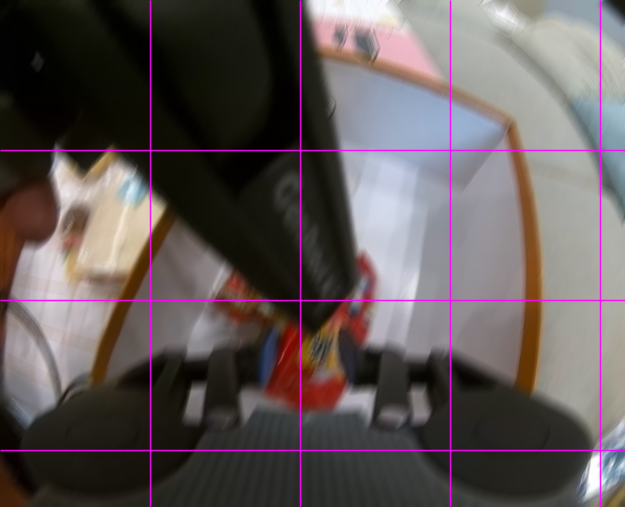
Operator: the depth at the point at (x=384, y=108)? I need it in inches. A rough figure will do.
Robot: Estimated at 9 inches.
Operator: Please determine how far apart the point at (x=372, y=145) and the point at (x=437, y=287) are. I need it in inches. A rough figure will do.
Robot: I'd say 6 inches.
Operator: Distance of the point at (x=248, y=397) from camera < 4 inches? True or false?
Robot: false
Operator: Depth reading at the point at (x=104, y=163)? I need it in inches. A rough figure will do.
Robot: 10 inches from the camera.
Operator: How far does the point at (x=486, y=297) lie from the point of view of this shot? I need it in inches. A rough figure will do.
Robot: Roughly 7 inches.
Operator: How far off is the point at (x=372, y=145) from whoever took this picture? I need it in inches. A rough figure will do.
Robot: About 11 inches.
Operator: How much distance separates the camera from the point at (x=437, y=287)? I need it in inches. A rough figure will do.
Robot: I'd say 9 inches.
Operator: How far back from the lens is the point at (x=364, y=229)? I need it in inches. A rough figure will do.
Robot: The point at (x=364, y=229) sits about 10 inches away.
